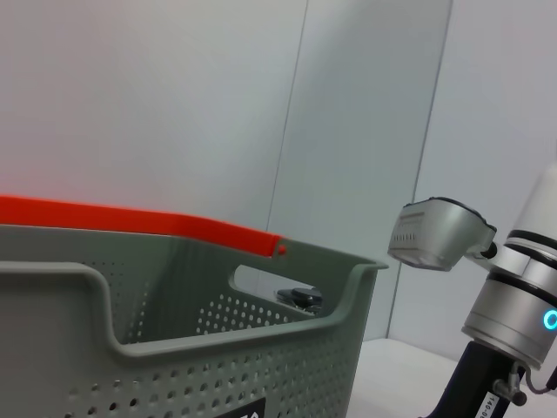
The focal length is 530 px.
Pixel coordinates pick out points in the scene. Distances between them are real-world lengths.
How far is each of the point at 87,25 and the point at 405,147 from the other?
0.60 metres

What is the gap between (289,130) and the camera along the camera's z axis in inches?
27.34

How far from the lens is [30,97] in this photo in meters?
0.45

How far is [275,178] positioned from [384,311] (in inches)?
16.52

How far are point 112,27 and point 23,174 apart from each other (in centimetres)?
15.7

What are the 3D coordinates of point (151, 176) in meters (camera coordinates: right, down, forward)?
(-0.126, -0.038, 0.553)

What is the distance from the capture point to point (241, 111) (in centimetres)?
62.7

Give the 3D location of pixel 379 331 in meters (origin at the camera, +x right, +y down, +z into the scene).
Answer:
(0.197, 0.220, 0.983)

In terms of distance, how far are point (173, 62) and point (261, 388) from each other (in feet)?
1.19

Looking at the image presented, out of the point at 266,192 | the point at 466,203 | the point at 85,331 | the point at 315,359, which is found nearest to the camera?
the point at 85,331

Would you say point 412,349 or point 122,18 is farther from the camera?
point 412,349

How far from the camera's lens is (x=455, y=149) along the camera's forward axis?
93.6cm

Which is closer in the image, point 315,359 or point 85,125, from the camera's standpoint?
point 315,359

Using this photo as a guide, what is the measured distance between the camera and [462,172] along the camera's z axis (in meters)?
0.93

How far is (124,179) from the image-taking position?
1.736ft

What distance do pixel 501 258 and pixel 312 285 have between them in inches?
6.24

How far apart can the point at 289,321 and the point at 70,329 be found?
30.2cm

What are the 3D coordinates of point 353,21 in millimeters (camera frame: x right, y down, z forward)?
(113, -269, 748)

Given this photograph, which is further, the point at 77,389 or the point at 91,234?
the point at 91,234

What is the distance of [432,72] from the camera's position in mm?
942

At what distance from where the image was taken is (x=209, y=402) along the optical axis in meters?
0.28

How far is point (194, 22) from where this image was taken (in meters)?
0.56

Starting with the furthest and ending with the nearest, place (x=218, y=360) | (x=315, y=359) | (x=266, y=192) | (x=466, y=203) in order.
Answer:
(x=466, y=203) → (x=266, y=192) → (x=315, y=359) → (x=218, y=360)
